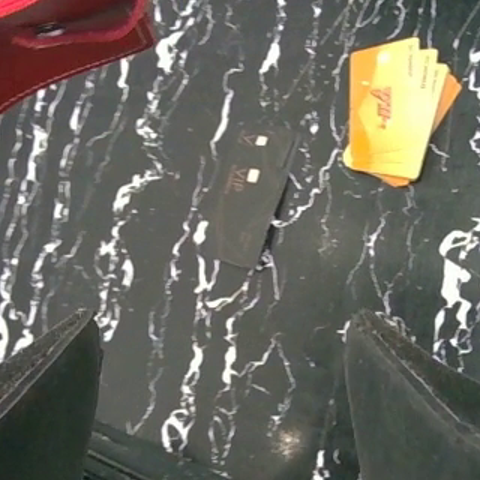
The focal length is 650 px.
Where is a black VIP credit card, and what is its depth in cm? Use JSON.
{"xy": [243, 197], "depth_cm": 54.4}
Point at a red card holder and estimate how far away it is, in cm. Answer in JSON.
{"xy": [66, 24], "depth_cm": 20.3}
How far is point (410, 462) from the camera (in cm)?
9.6
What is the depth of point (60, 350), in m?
0.116
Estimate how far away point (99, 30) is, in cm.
21.0
